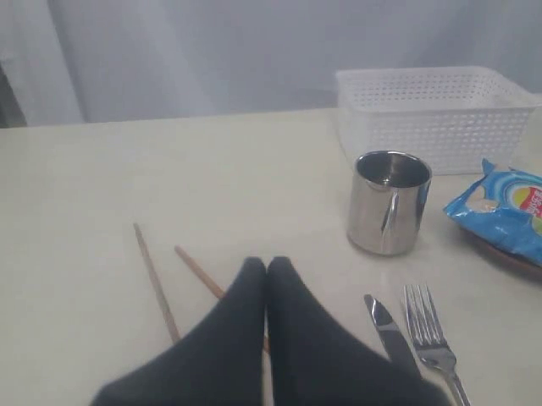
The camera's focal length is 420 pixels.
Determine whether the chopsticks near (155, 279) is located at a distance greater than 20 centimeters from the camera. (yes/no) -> yes
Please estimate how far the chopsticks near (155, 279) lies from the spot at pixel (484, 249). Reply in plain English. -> A string stretched from the chopsticks near (155, 279) to the spot at pixel (484, 249) would measure 30.4 centimeters.
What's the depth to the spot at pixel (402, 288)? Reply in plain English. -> In this image, the depth of the spot at pixel (402, 288) is roughly 35.8 centimeters.
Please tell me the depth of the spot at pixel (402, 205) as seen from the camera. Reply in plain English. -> The camera depth at the spot at pixel (402, 205) is 35.1 centimeters.
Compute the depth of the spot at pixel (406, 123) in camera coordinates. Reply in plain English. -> The spot at pixel (406, 123) sits 46.1 centimeters from the camera.
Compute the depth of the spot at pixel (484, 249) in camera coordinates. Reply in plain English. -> The spot at pixel (484, 249) lies at roughly 39.4 centimeters from the camera.
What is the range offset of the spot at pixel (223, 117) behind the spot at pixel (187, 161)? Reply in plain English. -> Subtracting the depth of the spot at pixel (187, 161) from that of the spot at pixel (223, 117) gives 12.1 centimeters.
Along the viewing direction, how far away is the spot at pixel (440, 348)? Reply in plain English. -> The spot at pixel (440, 348) sits 30.5 centimeters from the camera.
